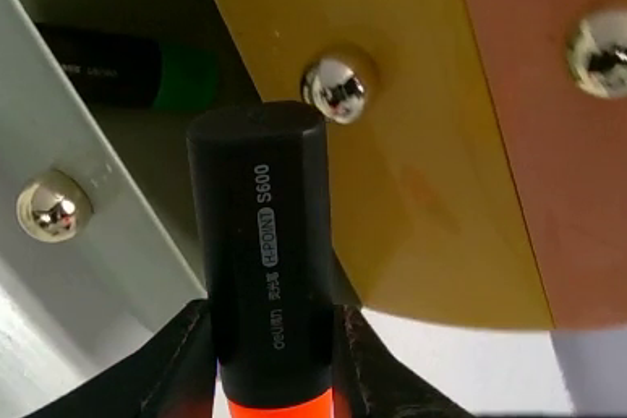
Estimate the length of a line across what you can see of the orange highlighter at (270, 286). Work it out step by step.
Real span ~ 2.5 cm
Edges: (207, 291), (330, 283)
Span in pixels = sqrt((330 - 207)**2 + (291 - 283)**2) = 123 px
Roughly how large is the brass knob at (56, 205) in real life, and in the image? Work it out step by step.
Real span ~ 2.2 cm
Edges: (28, 234), (77, 184)
Span in pixels = sqrt((77 - 28)**2 + (234 - 184)**2) = 70 px
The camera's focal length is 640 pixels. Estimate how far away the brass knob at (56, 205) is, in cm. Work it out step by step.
Depth = focal length * real span / span in pixels = 640 * 2.2 / 70 = 20.1 cm
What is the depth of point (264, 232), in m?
0.118
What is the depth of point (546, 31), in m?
0.151
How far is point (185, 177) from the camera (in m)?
0.299
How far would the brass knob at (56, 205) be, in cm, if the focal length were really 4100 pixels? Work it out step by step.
Depth = focal length * real span / span in pixels = 4100 * 2.2 / 70 = 128.9 cm
